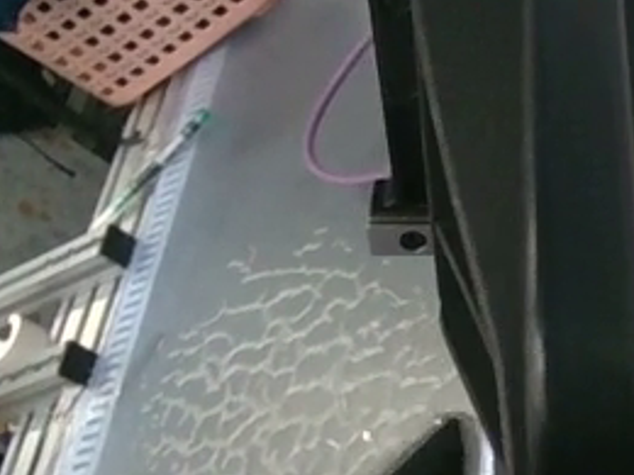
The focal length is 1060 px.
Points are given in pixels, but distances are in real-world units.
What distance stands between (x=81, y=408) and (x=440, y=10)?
699 mm

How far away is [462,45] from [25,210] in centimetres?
239.8

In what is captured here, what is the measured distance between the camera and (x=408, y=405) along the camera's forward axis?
0.577 m

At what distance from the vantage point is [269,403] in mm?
668

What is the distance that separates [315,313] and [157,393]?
144 mm

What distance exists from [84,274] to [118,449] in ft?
0.662

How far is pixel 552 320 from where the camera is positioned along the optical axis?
98 mm

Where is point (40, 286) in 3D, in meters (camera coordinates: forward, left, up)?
(0.947, 0.218, -0.042)

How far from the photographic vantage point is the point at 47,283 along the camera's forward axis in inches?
37.04

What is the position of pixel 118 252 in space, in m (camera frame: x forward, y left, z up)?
(0.901, 0.150, -0.013)

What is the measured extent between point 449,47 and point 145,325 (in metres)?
0.679

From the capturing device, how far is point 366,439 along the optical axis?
586 millimetres

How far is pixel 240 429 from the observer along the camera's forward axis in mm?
675

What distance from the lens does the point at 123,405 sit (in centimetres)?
78.8

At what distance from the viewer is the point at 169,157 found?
949 millimetres

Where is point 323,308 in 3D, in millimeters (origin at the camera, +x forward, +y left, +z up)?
(682, -6, -45)

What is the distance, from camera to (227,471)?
66.1 cm
